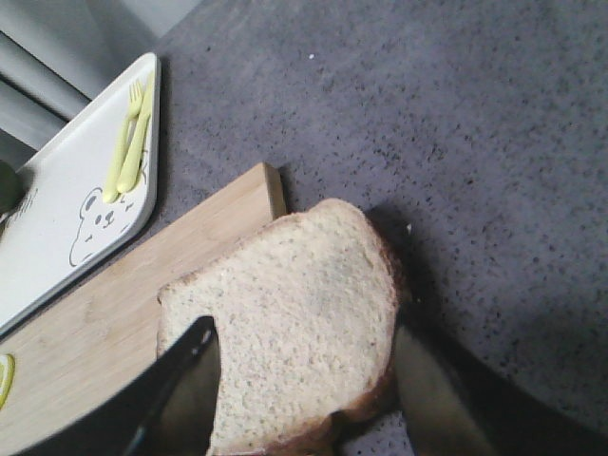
Could you estimate how far the surface at <484, 328> is from the camera? In mm, please. Leave out the unit.
186
Could you estimate how far the surface at <164, 125> is from the camera? In mm, please. Leave out the unit.
454
Could you estimate how far the surface at <543, 277> is from the camera? In mm, please. Leave out the unit.
181
Could you estimate how far the surface at <389, 84> is from the camera? In mm, please. Leave out the unit.
285
